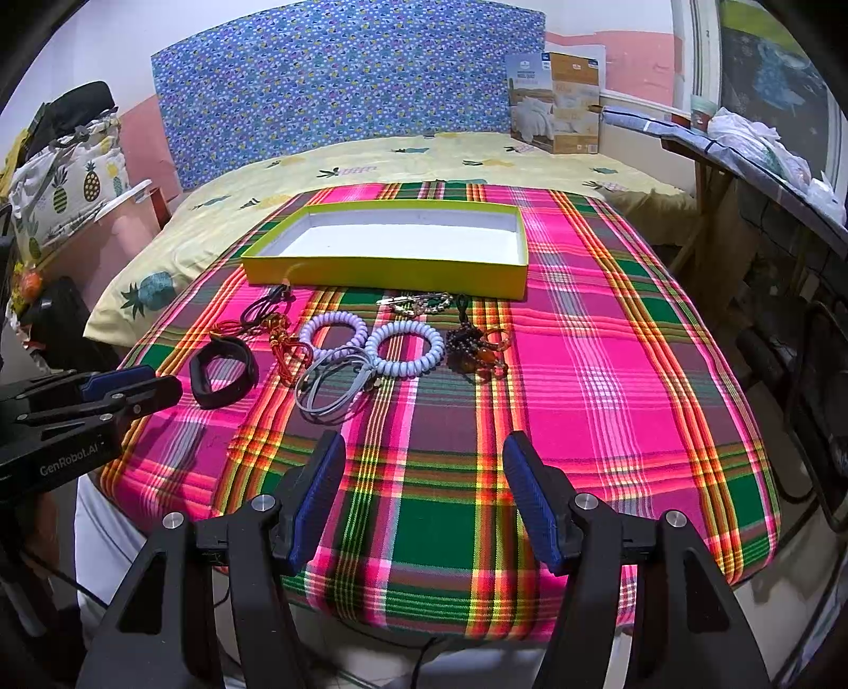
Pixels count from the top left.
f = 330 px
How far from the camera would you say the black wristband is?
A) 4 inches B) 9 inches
B
